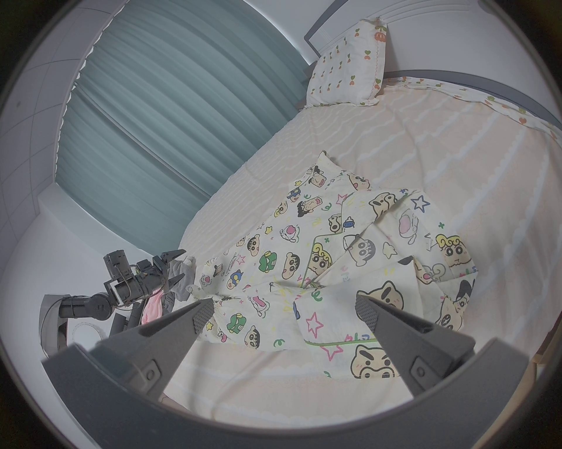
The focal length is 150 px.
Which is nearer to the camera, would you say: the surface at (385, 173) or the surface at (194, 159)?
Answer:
The surface at (385, 173).
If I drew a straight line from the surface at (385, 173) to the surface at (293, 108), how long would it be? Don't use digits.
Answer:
One thousand four hundred seventy-six millimetres.
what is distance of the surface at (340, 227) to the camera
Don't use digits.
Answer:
Two hundred thirty-four millimetres.
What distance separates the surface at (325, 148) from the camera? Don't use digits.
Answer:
Four hundred twenty-nine millimetres.
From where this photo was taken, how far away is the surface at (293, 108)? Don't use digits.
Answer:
One thousand two hundred sixty-six millimetres.
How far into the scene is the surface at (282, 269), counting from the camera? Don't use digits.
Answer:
Two hundred eighty-seven millimetres.
